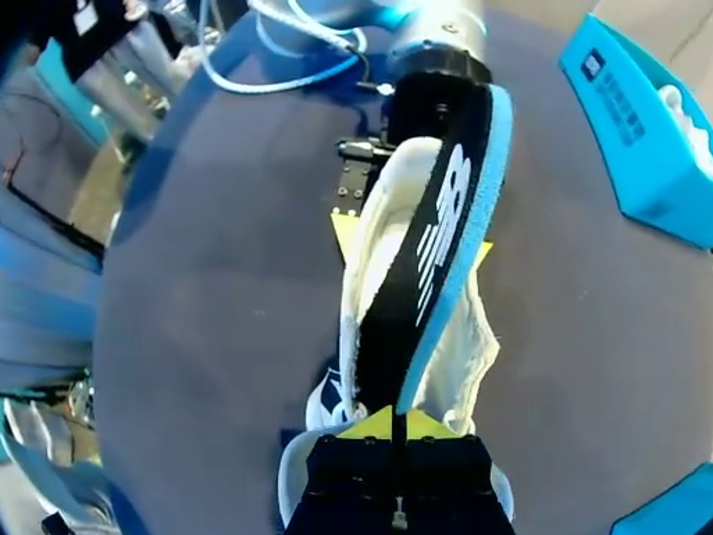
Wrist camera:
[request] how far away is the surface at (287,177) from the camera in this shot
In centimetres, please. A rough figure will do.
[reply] 28 centimetres
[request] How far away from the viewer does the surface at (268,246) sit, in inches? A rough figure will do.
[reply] 10 inches
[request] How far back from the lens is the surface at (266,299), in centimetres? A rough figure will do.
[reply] 24 centimetres
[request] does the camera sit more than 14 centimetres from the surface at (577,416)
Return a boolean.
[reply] True
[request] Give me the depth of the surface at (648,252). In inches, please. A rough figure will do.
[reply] 10 inches
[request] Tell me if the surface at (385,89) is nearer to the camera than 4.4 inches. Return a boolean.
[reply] False
